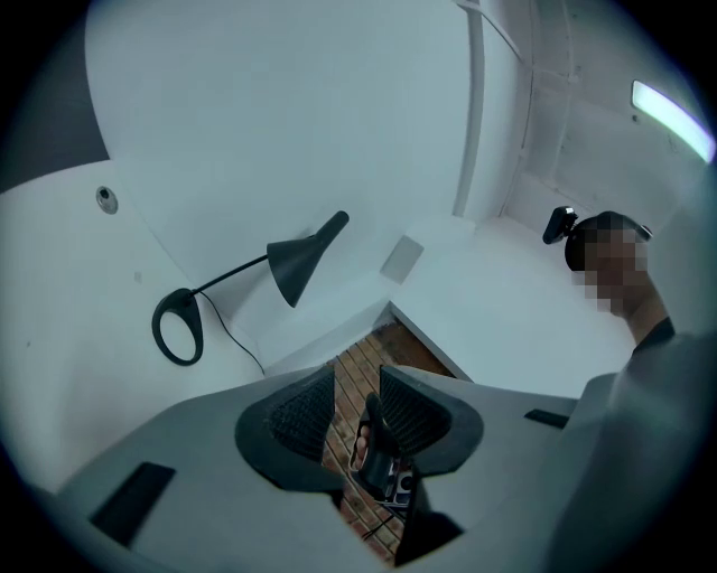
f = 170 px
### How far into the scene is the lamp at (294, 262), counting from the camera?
Depth: 310 millimeters.

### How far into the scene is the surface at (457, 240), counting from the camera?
Depth: 836 millimeters.

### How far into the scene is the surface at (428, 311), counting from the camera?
Depth: 690 millimeters.

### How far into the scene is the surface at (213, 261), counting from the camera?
Depth: 393 millimeters.

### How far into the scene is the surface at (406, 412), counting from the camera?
Depth: 72 millimeters.

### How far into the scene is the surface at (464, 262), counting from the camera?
Depth: 858 millimeters.

